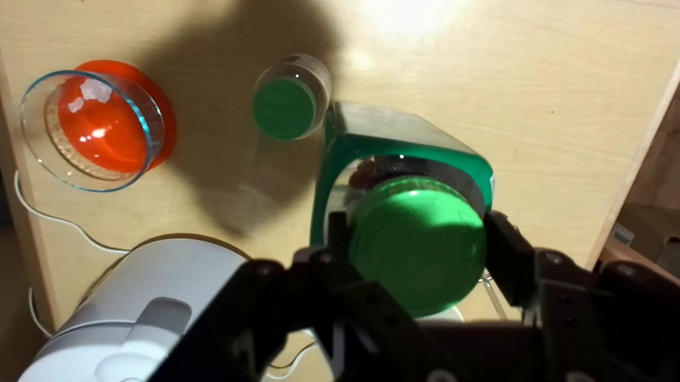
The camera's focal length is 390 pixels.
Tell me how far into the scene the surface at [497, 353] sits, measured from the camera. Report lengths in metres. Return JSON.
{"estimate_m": 0.087}
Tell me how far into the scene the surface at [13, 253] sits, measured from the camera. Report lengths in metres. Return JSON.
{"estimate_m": 0.764}
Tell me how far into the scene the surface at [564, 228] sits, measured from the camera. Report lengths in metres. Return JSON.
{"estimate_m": 0.613}
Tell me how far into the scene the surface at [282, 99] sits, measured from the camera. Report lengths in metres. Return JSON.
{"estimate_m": 0.365}
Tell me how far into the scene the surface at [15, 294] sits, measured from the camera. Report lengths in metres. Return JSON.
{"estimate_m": 0.741}
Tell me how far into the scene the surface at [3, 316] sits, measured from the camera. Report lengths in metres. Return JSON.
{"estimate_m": 0.726}
